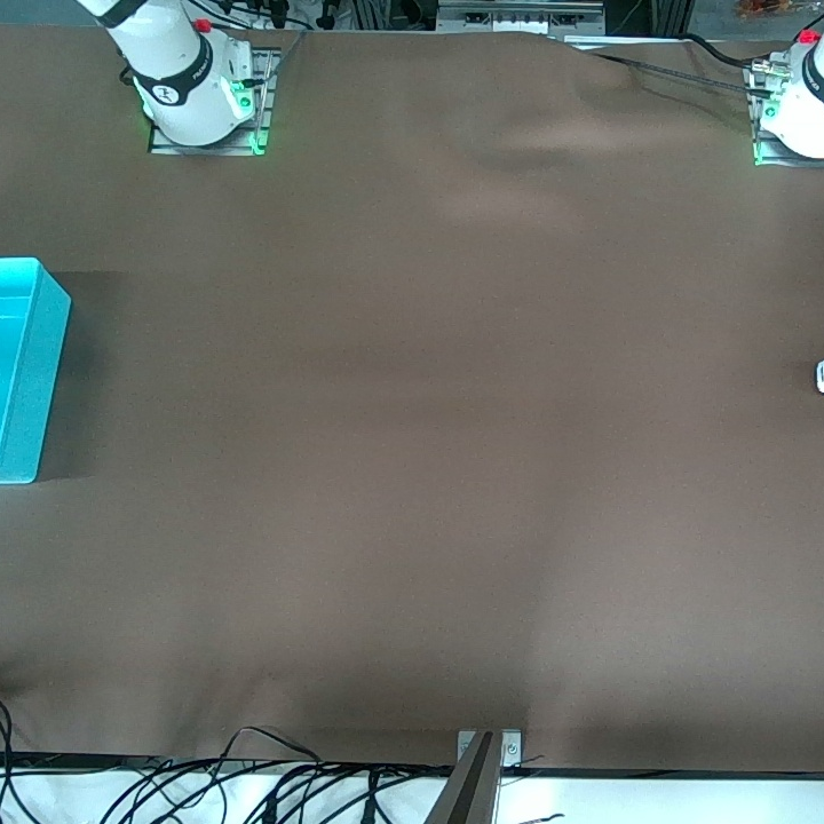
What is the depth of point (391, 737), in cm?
96.5
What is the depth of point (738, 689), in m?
0.98
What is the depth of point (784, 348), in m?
1.13
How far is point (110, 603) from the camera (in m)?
1.02
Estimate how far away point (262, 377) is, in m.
1.12
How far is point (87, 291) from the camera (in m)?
1.17
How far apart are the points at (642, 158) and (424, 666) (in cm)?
86.7
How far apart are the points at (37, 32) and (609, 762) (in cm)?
153.1
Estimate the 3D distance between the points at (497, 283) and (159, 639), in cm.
70.0
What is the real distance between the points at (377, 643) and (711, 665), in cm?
44.7
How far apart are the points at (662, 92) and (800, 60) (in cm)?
22.1
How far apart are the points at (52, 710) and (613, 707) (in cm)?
73.2
